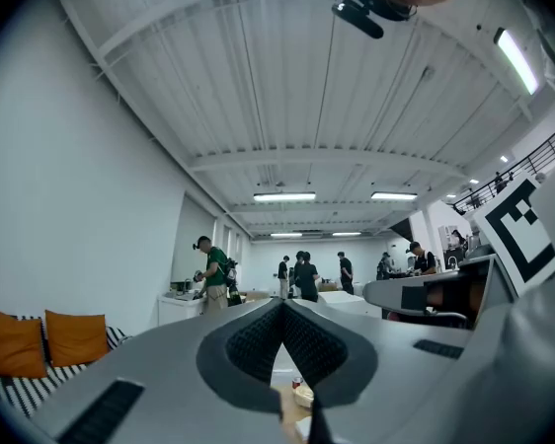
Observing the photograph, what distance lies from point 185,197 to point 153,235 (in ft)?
3.57

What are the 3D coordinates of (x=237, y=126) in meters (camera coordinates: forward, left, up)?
(1.669, 0.500, 1.197)

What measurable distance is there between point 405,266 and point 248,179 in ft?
20.96

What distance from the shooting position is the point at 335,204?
12.209ft

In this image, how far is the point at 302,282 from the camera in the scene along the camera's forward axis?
9.889 feet

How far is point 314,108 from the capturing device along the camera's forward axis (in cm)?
143.8

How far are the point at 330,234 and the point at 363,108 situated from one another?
430.1cm

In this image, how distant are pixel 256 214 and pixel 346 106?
355.2cm

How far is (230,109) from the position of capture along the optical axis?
1425 millimetres

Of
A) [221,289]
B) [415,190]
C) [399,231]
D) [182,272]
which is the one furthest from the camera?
[399,231]

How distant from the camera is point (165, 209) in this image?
1.81 meters

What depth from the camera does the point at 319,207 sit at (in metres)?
3.72

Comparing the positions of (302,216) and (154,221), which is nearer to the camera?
(154,221)

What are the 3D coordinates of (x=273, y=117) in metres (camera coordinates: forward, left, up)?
(1.578, 0.055, 1.240)

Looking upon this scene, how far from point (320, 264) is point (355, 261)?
1.31 m

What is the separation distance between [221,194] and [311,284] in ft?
9.19

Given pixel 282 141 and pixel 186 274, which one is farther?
pixel 186 274

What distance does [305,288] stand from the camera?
2.94 meters

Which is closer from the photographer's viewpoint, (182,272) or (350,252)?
(182,272)

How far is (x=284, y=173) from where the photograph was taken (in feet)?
8.56

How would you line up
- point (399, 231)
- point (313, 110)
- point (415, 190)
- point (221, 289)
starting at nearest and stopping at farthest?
point (313, 110), point (221, 289), point (415, 190), point (399, 231)

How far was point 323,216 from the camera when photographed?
4.59m

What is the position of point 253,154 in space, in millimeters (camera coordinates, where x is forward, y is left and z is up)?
(2024, 345, 968)
